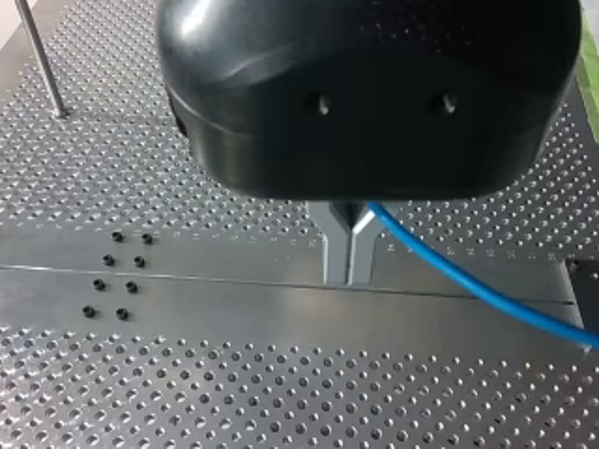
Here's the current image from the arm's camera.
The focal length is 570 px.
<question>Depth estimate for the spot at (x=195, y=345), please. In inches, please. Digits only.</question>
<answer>19.6</answer>
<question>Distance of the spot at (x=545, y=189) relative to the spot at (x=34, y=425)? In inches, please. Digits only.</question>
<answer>21.8</answer>
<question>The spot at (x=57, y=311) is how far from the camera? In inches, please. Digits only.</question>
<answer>20.4</answer>
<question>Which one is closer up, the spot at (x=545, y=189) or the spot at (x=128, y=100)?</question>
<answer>spot at (x=545, y=189)</answer>
